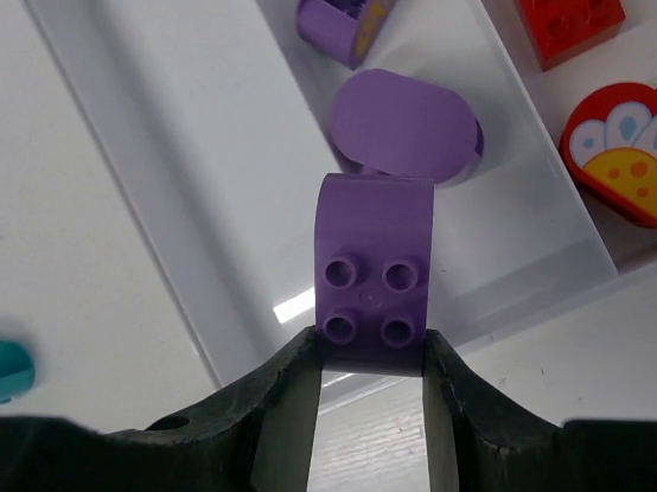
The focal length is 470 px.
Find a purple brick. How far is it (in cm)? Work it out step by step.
Pixel: (372, 248)
Endpoints: (367, 371), (376, 176)
Apparent size = sqrt((376 - 367)^2 + (371 - 176)^2) = 195 px
Physical size ≈ 5.7 cm
Depth = focal length * physical size / apparent size = 470 * 5.7 / 195 = 13.7 cm
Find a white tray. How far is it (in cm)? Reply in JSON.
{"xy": [204, 100], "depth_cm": 24.9}
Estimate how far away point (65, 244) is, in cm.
29.6
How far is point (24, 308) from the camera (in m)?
0.315
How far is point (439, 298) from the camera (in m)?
0.229
